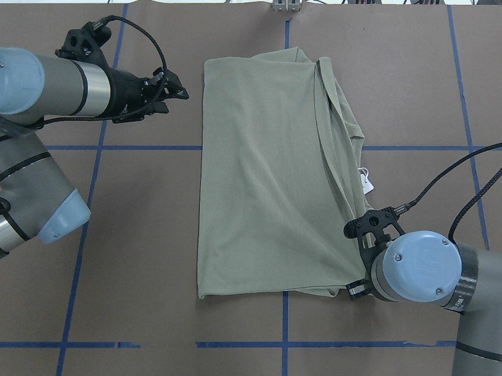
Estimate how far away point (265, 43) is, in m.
0.994
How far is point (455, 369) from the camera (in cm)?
47.6
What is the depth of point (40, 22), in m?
1.019
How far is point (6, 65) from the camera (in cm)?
46.2
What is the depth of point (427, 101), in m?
0.940
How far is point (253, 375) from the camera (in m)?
0.738
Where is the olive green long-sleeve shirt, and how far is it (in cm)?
(282, 143), 88.9 cm
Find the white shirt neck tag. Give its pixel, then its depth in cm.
(367, 186), 86.2 cm
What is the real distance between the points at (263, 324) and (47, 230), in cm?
39.1
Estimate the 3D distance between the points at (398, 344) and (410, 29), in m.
0.735
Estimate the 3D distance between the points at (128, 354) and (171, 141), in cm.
43.3
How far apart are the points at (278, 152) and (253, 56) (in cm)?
24.3
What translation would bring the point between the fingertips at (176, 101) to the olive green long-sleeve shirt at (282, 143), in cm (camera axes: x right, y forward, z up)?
19.3, 11.6, -6.3
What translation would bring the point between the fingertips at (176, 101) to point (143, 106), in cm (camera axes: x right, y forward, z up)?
-1.6, -12.3, -3.7
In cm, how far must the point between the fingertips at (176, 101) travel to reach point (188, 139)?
13.9
